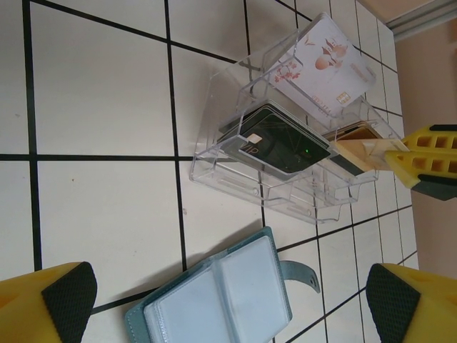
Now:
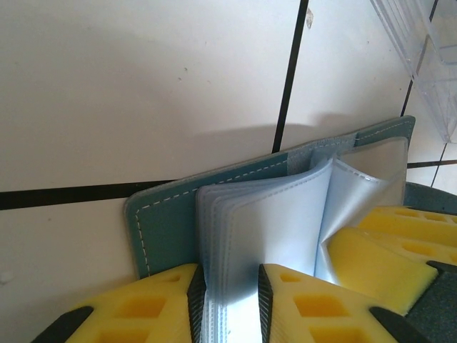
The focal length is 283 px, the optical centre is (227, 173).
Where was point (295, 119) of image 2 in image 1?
[191, 251]
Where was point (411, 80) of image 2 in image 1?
[261, 206]
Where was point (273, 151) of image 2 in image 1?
[183, 268]
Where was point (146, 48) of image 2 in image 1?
[121, 250]
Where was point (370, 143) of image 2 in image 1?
[242, 247]
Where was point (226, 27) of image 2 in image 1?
[149, 231]
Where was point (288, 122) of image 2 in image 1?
[187, 253]
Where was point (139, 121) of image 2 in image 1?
[122, 274]
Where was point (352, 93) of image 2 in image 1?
[221, 228]
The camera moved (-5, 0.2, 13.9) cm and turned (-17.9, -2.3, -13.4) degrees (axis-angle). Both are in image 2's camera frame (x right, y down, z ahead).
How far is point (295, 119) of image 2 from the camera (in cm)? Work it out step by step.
Same point in image 1: (191, 251)
Lens distortion: small
With the camera's turn undone = (191, 251) rotated by (17.9, 2.3, 13.4) degrees = (197, 153)
Disparity in x = 197 - 295 = -98 px
Pixels from centre = 197 - 227 = -30 px
Depth = (focal length × move right - pixels from centre × move ahead) / disparity = (283 × (-5) - (-30) × 13.9) / (-98) = (-1415 - (-417)) / (-98) = -998 / (-98) = 10.2 cm
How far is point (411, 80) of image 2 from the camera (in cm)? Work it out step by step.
Same point in image 1: (261, 206)
Lens distortion: small
With the camera's turn undone = (261, 206) rotated by (17.9, 2.3, 13.4) degrees = (275, 126)
Disparity in x = 275 - 411 = -136 px
Pixels from centre = 275 - 227 = 48 px
Depth = (focal length × move right - pixels from centre × move ahead) / disparity = (283 × (-5) - 48 × 13.9) / (-136) = (-1415 - 667.2) / (-136) = -2082.2 / (-136) = 15.3 cm
